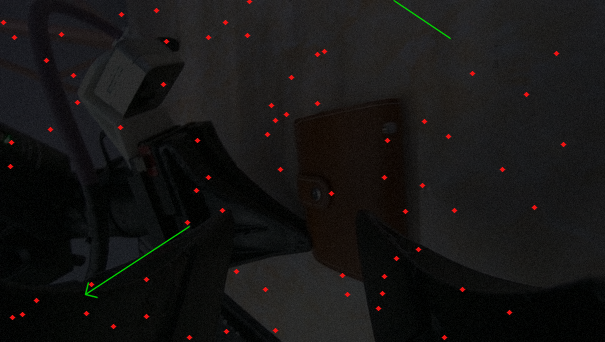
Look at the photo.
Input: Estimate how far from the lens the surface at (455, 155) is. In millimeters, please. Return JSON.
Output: {"estimate_mm": 150}
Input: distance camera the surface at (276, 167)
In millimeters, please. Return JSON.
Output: {"estimate_mm": 272}
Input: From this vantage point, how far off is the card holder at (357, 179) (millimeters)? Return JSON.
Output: {"estimate_mm": 181}
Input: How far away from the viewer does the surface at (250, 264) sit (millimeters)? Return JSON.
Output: {"estimate_mm": 324}
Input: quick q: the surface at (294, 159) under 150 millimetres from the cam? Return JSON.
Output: {"estimate": false}
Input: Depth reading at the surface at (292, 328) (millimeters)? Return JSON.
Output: {"estimate_mm": 273}
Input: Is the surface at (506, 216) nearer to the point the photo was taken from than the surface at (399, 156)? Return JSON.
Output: {"estimate": true}
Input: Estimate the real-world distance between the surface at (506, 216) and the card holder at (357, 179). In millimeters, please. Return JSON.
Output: {"estimate_mm": 75}
